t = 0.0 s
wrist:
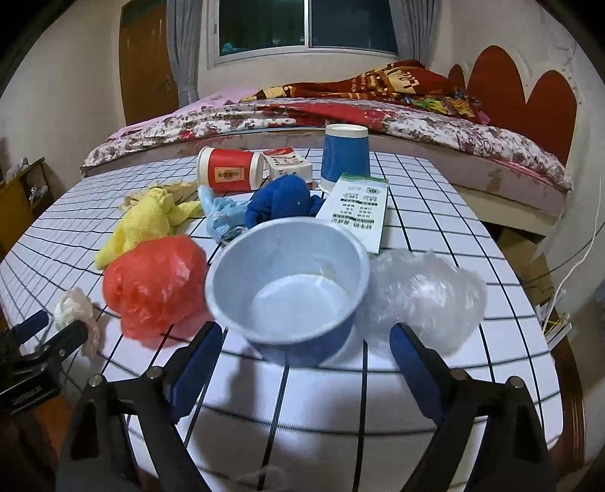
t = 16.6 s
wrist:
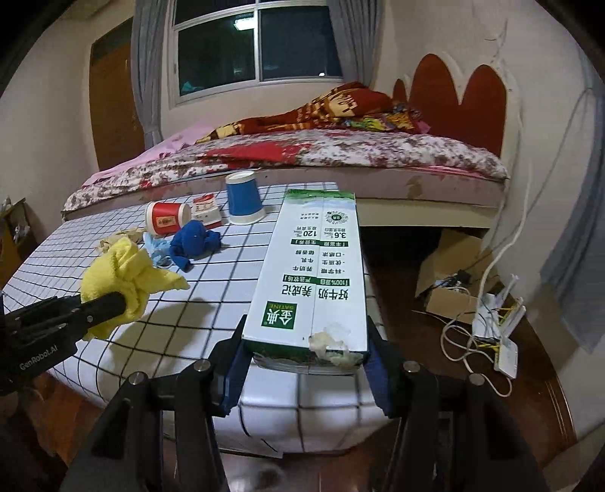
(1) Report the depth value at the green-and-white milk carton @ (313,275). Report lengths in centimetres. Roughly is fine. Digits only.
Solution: 11
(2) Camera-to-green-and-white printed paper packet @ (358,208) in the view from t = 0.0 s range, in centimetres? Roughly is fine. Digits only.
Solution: 18
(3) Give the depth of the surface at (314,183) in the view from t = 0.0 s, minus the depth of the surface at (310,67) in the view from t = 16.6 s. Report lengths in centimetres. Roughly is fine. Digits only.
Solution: -119
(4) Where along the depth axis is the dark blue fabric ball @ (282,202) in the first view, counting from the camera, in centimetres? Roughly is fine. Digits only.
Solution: 20
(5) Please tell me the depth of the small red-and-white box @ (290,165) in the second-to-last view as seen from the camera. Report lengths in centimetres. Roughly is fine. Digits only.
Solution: 28
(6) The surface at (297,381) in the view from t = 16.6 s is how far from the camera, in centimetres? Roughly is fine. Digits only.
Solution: 17
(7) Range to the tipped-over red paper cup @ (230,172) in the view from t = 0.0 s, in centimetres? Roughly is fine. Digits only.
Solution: 27
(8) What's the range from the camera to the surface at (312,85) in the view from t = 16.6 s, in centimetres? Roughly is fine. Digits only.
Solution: 158
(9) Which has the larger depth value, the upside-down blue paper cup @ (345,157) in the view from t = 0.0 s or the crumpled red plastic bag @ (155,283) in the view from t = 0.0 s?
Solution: upside-down blue paper cup
